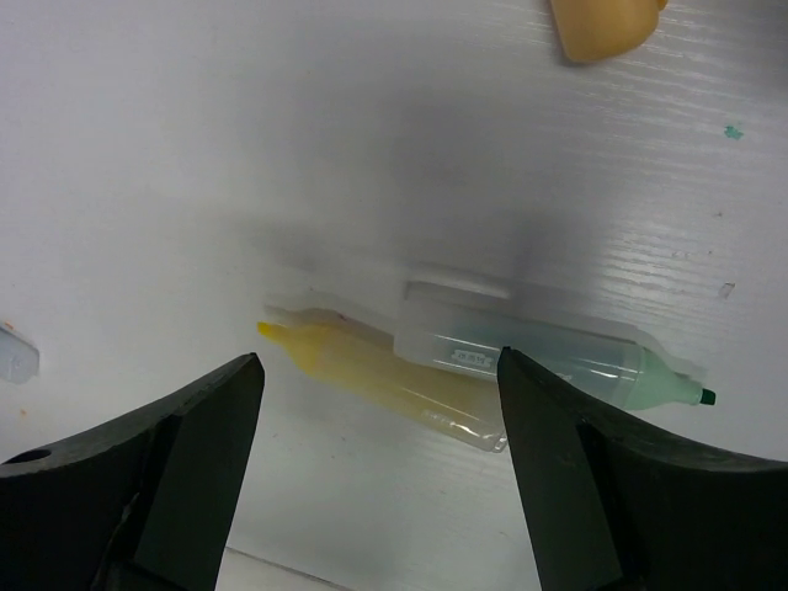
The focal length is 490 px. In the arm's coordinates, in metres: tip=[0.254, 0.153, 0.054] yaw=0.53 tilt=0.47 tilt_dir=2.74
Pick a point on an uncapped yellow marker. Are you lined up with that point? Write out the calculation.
Uncapped yellow marker: pixel (371, 371)
Spot straight below the gripper: (404, 316)
Gap right in the image ≈ -0.012 m
Gap up in the image ≈ -0.024 m
Image right, in the arm's axes = (cos(yaw), sin(yaw)) = (cos(0.53), sin(0.53)) = (0.863, 0.506)
Image up, in the arm's axes = (-sin(yaw), cos(yaw)) = (-0.506, 0.863)
Move = gap right × image right + gap up × image up = -0.012 × (0.863, 0.506) + (-0.024) × (-0.506, 0.863) = (0.002, -0.027) m
Goal = tip + move = (0.254, 0.153) + (0.002, -0.027) = (0.256, 0.126) m
Distance to move = √(0.002² + (-0.027)²) = 0.027 m
Lined up (within 0.02 m)? 0.027 ≥ 0.02, so no
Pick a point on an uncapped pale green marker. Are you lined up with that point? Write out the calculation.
Uncapped pale green marker: pixel (579, 357)
Spot straight below the gripper: (404, 316)
Gap right in the image ≈ 0.060 m
Gap up in the image ≈ -0.003 m
Image right, in the arm's axes = (cos(yaw), sin(yaw)) = (cos(0.53), sin(0.53)) = (0.863, 0.506)
Image up, in the arm's axes = (-sin(yaw), cos(yaw)) = (-0.506, 0.863)
Move = gap right × image right + gap up × image up = 0.060 × (0.863, 0.506) + (-0.003) × (-0.506, 0.863) = (0.053, 0.028) m
Goal = tip + move = (0.254, 0.153) + (0.053, 0.028) = (0.307, 0.181) m
Distance to move = √(0.053² + 0.028²) = 0.060 m
Lined up (within 0.02 m)? 0.060 ≥ 0.02, so no
